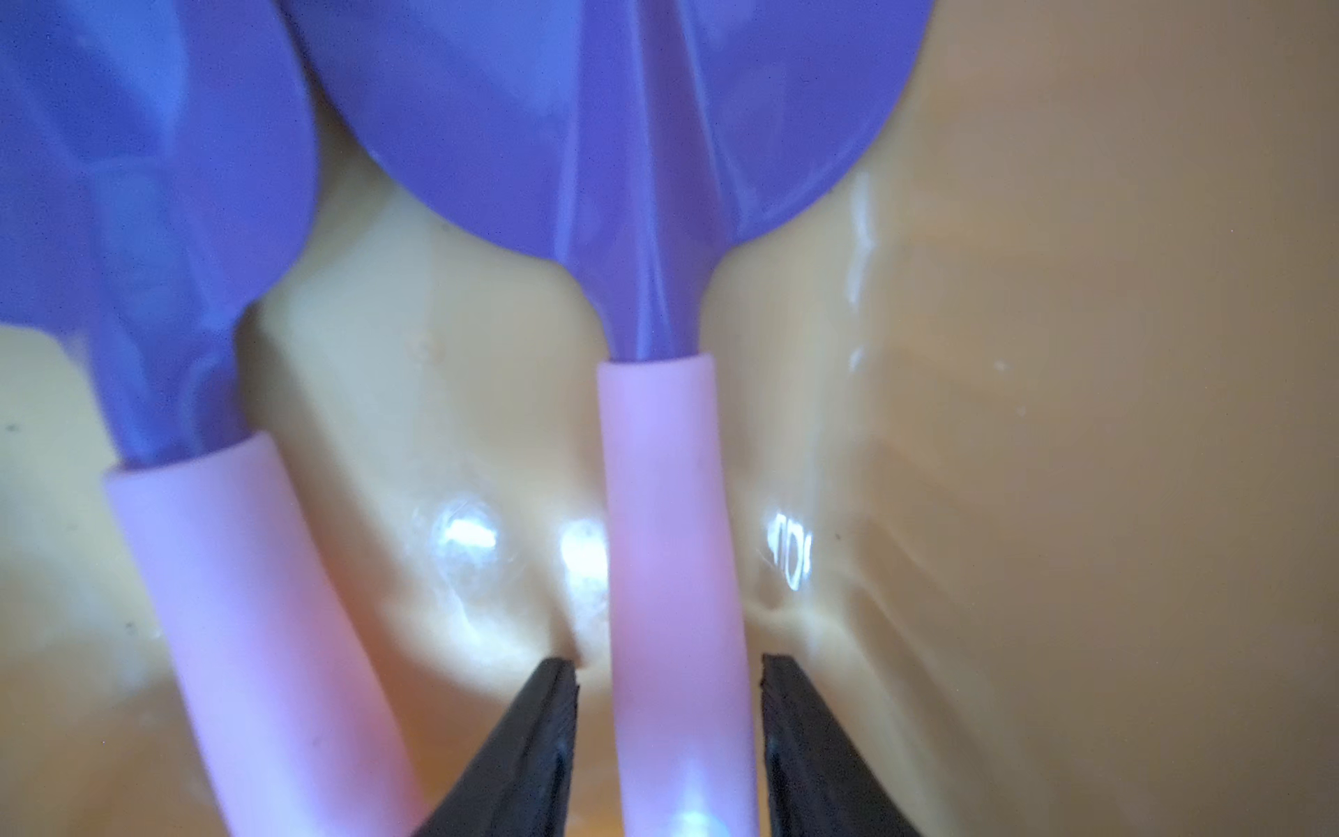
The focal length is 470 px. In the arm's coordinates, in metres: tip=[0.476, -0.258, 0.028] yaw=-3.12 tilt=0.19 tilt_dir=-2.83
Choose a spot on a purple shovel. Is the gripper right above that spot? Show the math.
Purple shovel: pixel (155, 111)
Going straight down, the gripper lands at: (667, 680)
Error right in the picture ≈ -0.058 m
Error up in the picture ≈ 0.093 m
Picture right, in the arm's axes = (cos(yaw), sin(yaw)) = (cos(-3.12), sin(-3.12)) = (-1.000, -0.022)
Picture up, in the arm's axes = (-sin(yaw), cos(yaw)) = (0.022, -1.000)
Move = error right × picture right + error up × picture up = -0.058 × (-1.000, -0.022) + 0.093 × (0.022, -1.000) = (0.060, -0.092) m
Target = tip + move = (0.476, -0.258) + (0.060, -0.092) = (0.536, -0.350) m
Distance to move = √(0.060² + (-0.092)²) = 0.110 m
Lined up (within 0.02 m)? 0.110 ≥ 0.02, so no
